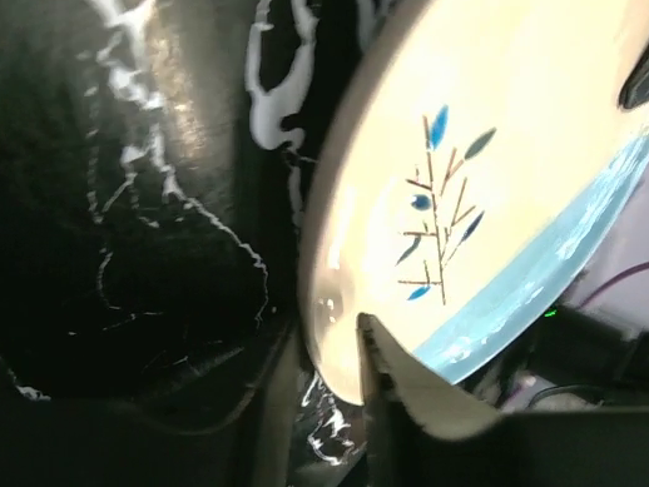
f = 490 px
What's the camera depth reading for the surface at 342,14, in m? 0.123
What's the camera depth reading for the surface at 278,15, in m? 0.109
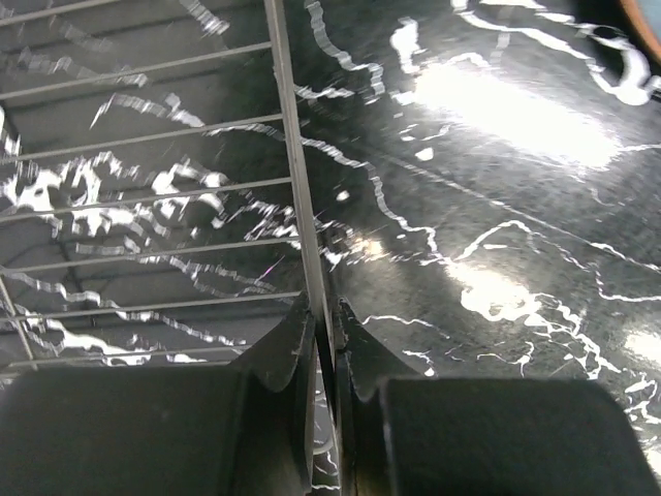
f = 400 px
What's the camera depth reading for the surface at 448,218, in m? 0.222
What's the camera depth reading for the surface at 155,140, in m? 0.224
